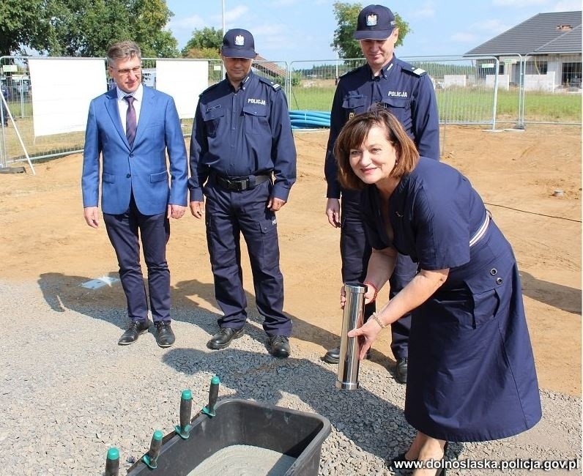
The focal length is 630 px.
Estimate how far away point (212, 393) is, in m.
3.08
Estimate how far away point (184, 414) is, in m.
2.94
